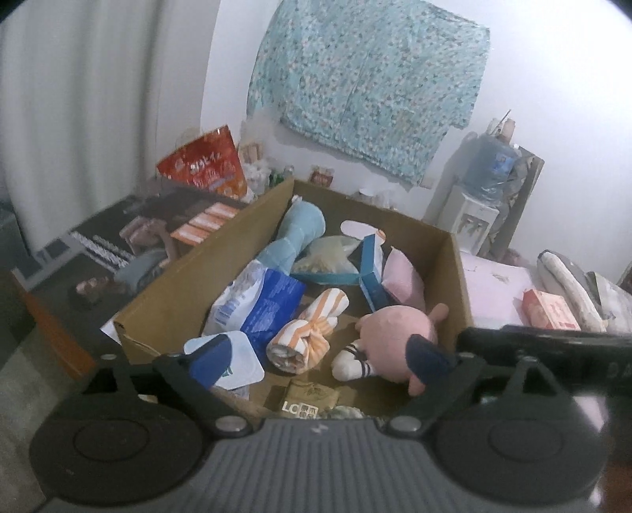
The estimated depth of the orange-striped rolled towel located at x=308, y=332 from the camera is 31.6 centimeters.
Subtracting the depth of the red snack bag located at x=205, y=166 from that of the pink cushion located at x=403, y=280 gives -90.5 centimeters.
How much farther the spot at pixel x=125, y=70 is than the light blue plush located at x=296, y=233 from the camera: 49.9 centimeters.
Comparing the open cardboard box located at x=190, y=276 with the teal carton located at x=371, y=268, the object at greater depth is the teal carton.
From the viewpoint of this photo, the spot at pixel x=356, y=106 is 160.9 centimeters away.
